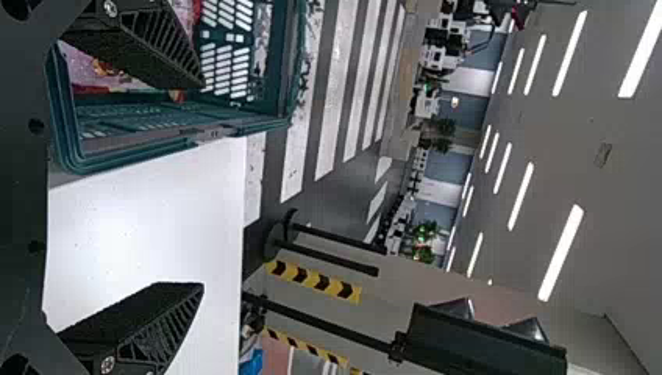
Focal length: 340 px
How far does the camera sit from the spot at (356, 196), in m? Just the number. 5.62
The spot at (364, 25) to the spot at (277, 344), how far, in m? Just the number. 3.48
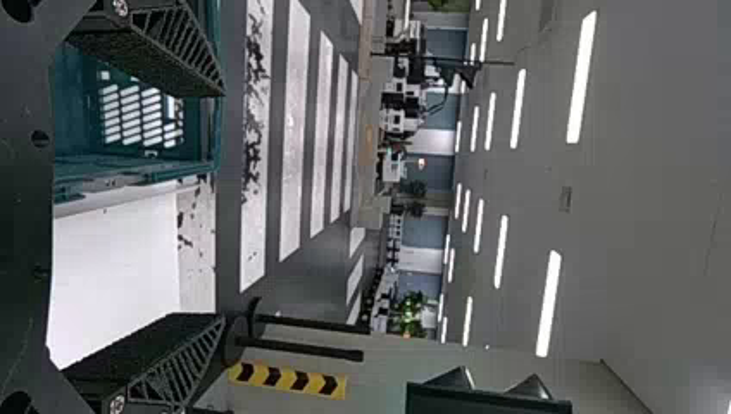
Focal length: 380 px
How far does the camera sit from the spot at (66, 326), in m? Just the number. 0.43
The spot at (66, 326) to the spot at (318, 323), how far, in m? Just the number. 2.49
